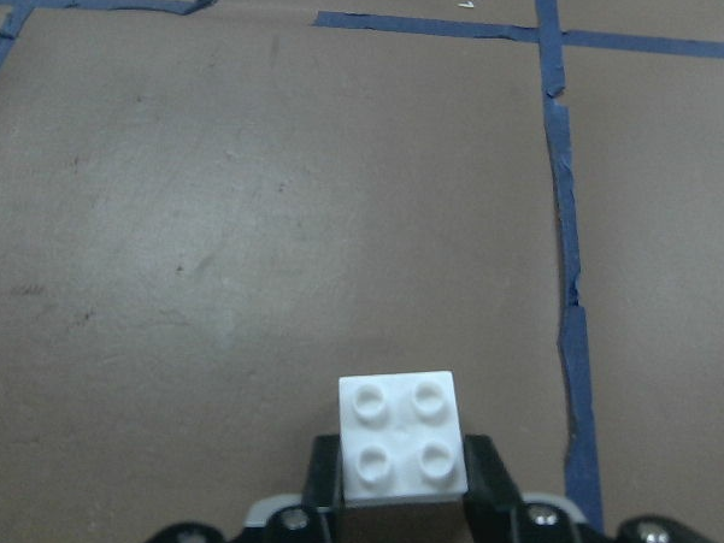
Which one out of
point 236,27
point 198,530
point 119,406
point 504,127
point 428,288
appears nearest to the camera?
point 198,530

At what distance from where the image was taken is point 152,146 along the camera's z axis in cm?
21.6

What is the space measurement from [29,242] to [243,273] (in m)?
0.077

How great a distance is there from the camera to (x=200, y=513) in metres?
0.156

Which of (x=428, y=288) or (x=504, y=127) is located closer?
(x=428, y=288)

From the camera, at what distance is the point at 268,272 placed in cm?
19.2

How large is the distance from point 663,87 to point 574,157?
59 mm

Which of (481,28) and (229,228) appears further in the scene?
(481,28)

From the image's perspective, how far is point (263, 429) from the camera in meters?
0.167

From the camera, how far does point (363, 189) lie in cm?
20.9

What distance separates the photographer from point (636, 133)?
0.224 meters

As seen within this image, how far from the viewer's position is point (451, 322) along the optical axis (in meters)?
0.184

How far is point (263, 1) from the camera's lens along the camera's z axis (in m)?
0.258

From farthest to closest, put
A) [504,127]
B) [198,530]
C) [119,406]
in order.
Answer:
[504,127] > [119,406] > [198,530]

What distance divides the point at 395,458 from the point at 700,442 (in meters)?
0.096

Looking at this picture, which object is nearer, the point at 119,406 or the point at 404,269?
the point at 119,406

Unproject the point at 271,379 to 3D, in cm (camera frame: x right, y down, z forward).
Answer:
(-2.8, 3.4, 17.4)

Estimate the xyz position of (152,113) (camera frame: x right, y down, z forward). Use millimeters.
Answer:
(-84, -64, 224)

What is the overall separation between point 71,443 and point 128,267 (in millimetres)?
59

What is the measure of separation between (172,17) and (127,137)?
0.071m

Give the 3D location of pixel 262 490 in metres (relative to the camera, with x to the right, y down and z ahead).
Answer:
(-0.028, 0.062, 0.159)

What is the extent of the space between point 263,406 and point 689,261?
0.506ft

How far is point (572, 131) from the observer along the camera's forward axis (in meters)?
0.224
